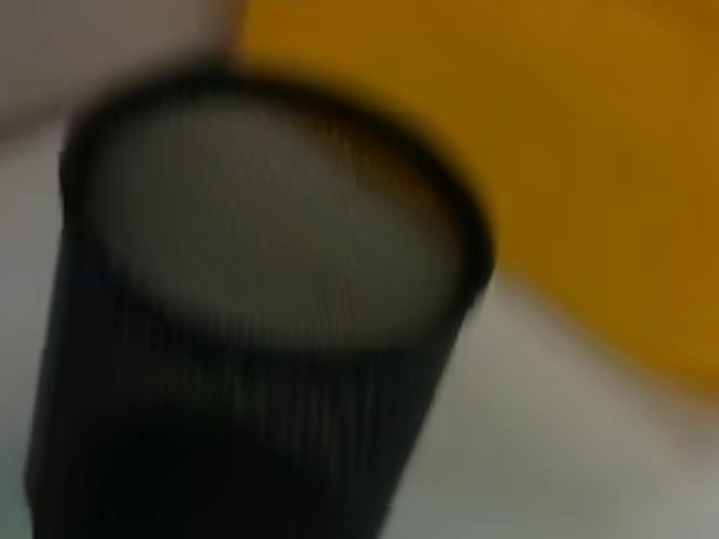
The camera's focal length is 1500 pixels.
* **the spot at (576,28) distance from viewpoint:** 40.3cm
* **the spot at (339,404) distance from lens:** 27.1cm
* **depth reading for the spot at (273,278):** 31.9cm
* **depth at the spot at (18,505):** 27.8cm
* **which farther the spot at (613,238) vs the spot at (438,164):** the spot at (613,238)
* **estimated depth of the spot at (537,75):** 41.9cm
